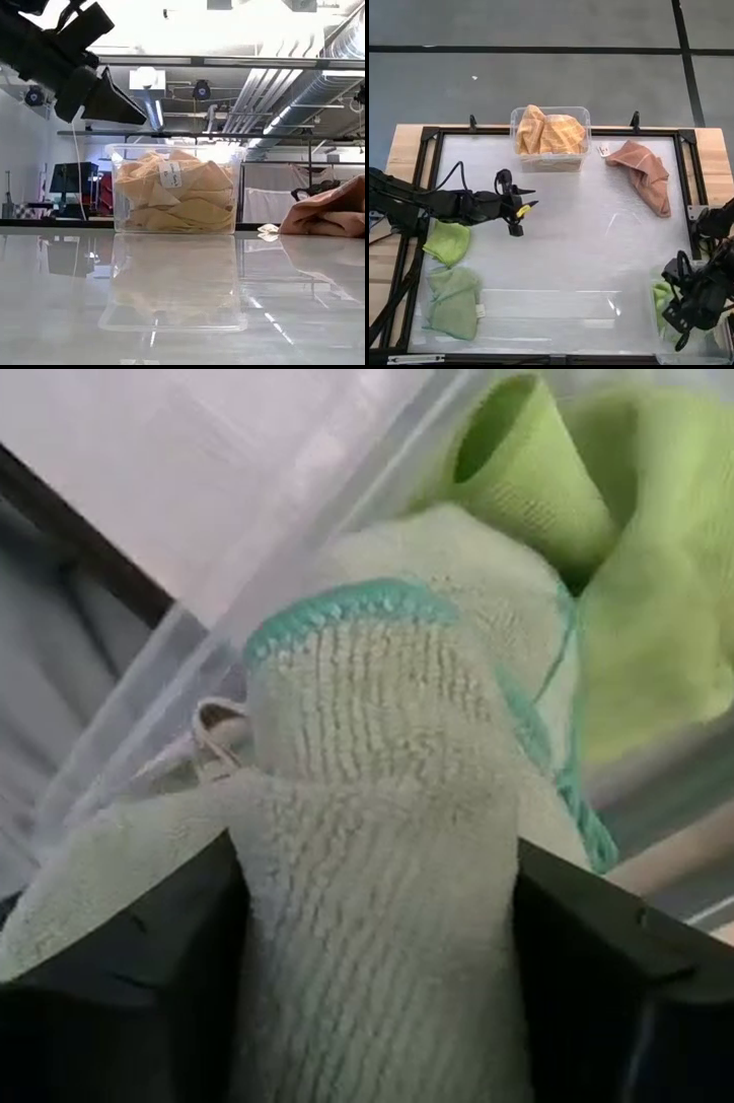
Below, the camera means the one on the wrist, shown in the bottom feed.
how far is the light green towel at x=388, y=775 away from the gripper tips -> 0.027 meters from the fingertips.
